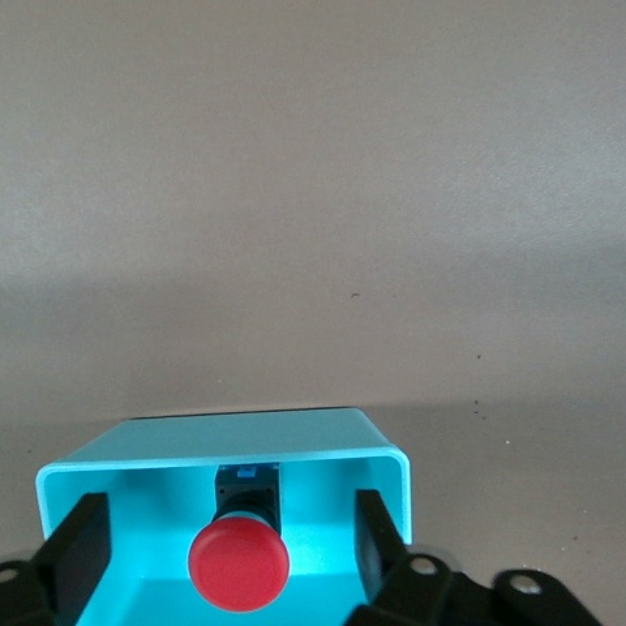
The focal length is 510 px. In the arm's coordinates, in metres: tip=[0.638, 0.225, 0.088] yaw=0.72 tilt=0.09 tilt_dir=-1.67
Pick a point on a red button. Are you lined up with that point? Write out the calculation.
Red button: at (239, 565)
Spot straight below the gripper: (246, 455)
Error right in the image: about -0.001 m
Error up in the image: about -0.033 m
Image right, in the arm's axes = (cos(yaw), sin(yaw)) = (cos(0.72), sin(0.72)) = (0.752, 0.659)
Image up, in the arm's axes = (-sin(yaw), cos(yaw)) = (-0.659, 0.752)
Move = error right * image right + error up * image up = -0.001 * (0.752, 0.659) + (-0.033) * (-0.659, 0.752) = (0.021, -0.025) m
New position = tip + move = (0.638, 0.225) + (0.021, -0.025) = (0.659, 0.200) m
Distance to move = sqrt(0.021^2 + (-0.025)^2) = 0.033 m
Lined up (within 0.02 m)? 0.033 >= 0.02, so no
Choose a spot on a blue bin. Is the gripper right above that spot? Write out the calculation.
Blue bin: at (223, 440)
Spot straight below the gripper: (246, 455)
Error right in the image: about -0.011 m
Error up in the image: about 0.003 m
Image right, in the arm's axes = (cos(yaw), sin(yaw)) = (cos(0.72), sin(0.72)) = (0.752, 0.659)
Image up, in the arm's axes = (-sin(yaw), cos(yaw)) = (-0.659, 0.752)
Move = error right * image right + error up * image up = -0.011 * (0.752, 0.659) + 0.003 * (-0.659, 0.752) = (-0.010, -0.005) m
New position = tip + move = (0.638, 0.225) + (-0.010, -0.005) = (0.628, 0.220) m
Distance to move = sqrt((-0.010)^2 + (-0.005)^2) = 0.011 m
Lined up (within 0.02 m)? 0.011 < 0.02, so yes
